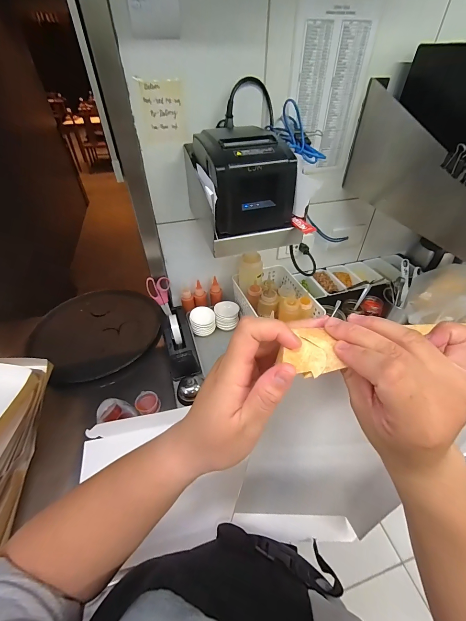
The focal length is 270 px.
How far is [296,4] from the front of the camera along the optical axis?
0.488 m

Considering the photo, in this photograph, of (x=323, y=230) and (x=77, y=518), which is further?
(x=323, y=230)

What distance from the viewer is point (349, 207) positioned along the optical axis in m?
0.801

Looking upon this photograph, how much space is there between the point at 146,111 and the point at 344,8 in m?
0.427

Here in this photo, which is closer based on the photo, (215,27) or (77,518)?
(77,518)

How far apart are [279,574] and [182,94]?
2.572 feet

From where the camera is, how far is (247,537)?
39.0 centimetres

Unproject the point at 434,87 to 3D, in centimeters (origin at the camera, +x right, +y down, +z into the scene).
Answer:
(42.3, -46.7, 55.8)

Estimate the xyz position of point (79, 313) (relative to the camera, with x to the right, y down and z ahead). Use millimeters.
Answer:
(-517, 10, 896)

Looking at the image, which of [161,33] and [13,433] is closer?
[161,33]

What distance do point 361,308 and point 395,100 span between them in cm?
51.9

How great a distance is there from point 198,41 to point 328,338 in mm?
595

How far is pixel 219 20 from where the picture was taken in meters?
0.473

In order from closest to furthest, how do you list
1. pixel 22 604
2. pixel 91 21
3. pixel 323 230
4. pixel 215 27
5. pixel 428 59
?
1. pixel 22 604
2. pixel 91 21
3. pixel 215 27
4. pixel 428 59
5. pixel 323 230

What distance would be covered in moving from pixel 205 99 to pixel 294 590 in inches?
30.96

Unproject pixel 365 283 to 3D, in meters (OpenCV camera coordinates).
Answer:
(0.394, -0.080, 0.791)

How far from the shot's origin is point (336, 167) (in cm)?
71.6

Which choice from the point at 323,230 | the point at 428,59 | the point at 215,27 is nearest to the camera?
the point at 215,27

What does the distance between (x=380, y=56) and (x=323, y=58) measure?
0.458 ft

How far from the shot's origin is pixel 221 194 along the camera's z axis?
0.430m

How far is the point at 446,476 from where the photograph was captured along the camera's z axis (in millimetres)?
192

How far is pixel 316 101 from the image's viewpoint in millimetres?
598

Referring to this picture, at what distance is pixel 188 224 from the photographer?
68.1cm
